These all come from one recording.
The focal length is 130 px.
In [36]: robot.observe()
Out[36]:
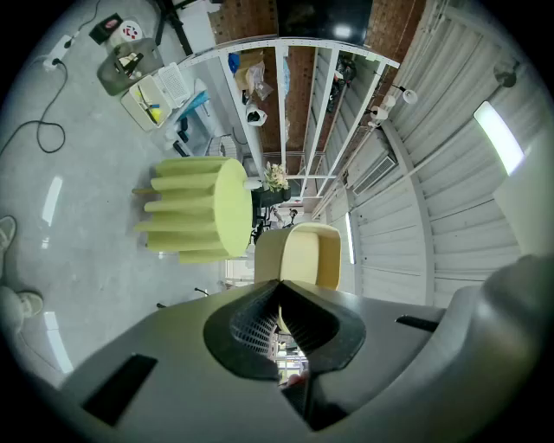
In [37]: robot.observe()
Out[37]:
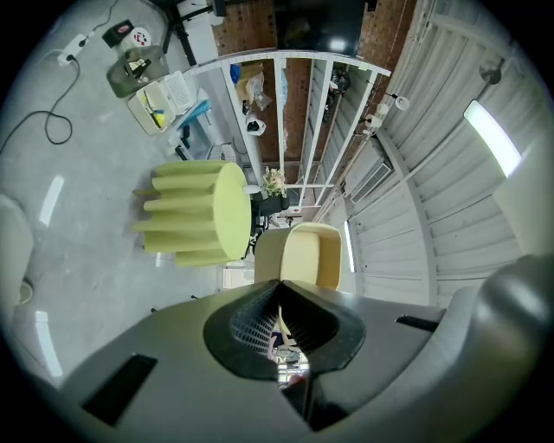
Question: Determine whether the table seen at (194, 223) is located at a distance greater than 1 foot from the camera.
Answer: Yep

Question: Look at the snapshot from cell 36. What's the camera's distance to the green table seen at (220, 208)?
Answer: Around 1.9 feet.

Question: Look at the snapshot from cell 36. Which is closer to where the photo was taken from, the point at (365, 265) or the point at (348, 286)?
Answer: Looks like the point at (365, 265).

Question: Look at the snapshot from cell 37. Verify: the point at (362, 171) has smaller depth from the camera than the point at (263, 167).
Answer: Yep

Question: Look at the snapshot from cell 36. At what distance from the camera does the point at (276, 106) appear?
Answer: Estimated at 5.5 feet.

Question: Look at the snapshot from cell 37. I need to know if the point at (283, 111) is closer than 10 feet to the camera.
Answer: Yep

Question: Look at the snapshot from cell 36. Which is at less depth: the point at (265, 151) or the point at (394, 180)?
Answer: The point at (394, 180) is closest.

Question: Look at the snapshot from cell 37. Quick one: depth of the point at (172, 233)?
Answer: Roughly 1.9 feet from the viewpoint.

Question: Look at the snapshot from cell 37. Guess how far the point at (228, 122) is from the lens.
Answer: That's 5.9 feet.

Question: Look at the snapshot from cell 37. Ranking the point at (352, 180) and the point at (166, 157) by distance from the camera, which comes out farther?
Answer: The point at (352, 180) is farther.

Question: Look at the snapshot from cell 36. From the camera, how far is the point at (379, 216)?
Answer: Roughly 7.8 feet from the viewpoint.

